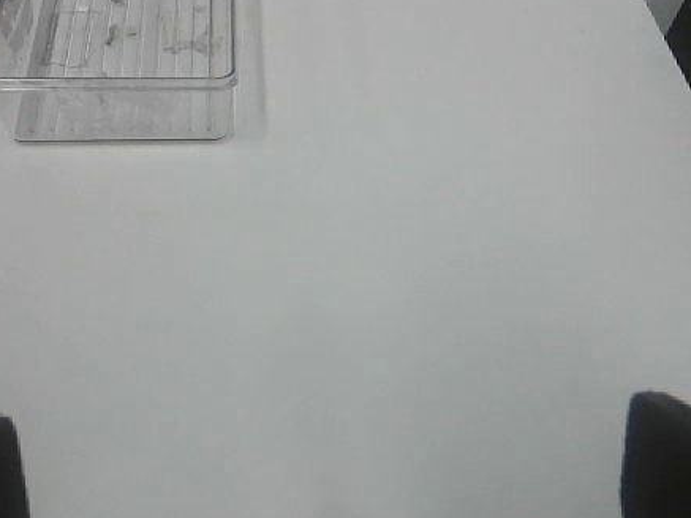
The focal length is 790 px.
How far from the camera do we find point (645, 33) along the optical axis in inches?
20.74

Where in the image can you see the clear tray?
(116, 15)

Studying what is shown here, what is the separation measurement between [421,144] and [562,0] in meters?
0.172

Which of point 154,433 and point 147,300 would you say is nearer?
point 154,433

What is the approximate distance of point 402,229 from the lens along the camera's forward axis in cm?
41.6

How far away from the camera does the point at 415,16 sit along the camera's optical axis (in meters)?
0.518

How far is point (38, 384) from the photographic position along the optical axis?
13.73 inches

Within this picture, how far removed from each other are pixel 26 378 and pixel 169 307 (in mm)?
71

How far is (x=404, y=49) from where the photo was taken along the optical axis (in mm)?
499

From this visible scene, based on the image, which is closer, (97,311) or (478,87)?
(97,311)

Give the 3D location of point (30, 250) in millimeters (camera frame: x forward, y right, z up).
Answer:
(389, -157, 4)

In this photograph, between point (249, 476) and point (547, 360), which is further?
point (547, 360)

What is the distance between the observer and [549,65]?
501mm

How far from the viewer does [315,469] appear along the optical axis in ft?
1.108

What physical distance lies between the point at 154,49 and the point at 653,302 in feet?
1.044

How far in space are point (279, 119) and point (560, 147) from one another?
0.534 ft

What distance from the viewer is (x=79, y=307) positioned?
37.3 centimetres

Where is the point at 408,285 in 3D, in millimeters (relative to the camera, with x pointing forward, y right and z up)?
(397, 32, -13)
